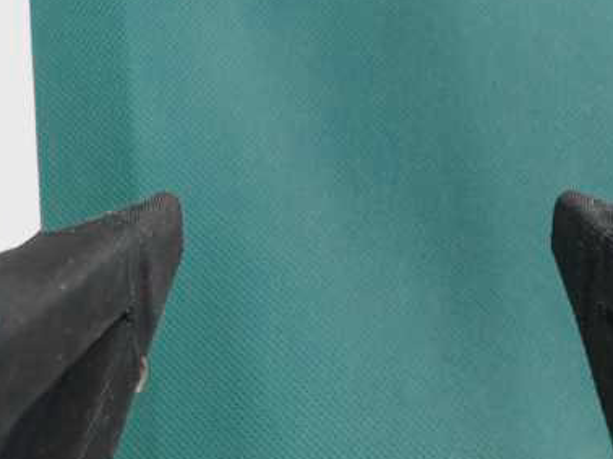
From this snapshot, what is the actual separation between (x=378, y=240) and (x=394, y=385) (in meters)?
0.034

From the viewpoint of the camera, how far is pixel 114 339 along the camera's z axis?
0.144 m

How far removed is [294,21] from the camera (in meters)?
0.260

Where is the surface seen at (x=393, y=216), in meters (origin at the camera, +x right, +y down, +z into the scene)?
(0.021, -0.003, 0.251)

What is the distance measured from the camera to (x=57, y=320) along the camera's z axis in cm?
11.9

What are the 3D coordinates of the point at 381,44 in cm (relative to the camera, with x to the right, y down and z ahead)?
(1.9, -4.7, 25.8)

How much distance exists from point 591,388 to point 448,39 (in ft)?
0.300

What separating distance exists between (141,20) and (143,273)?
13.0cm

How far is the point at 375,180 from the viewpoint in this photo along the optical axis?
0.828ft

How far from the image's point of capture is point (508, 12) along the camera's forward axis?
0.256 metres

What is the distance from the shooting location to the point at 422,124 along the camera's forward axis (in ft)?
0.832

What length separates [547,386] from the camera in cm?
24.1

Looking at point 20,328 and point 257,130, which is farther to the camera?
point 257,130

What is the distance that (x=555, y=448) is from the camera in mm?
239

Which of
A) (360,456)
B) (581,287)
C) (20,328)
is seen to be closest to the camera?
(20,328)

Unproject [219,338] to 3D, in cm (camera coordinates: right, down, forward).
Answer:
(-2.1, 2.6, 24.9)

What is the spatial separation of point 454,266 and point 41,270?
14.1cm

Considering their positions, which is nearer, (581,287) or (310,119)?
(581,287)

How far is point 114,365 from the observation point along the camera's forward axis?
0.141m

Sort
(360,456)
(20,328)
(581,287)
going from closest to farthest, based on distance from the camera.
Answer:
(20,328) → (581,287) → (360,456)

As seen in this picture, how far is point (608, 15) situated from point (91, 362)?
16.9 cm

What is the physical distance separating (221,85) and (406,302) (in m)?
0.071

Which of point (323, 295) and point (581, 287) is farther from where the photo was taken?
point (323, 295)
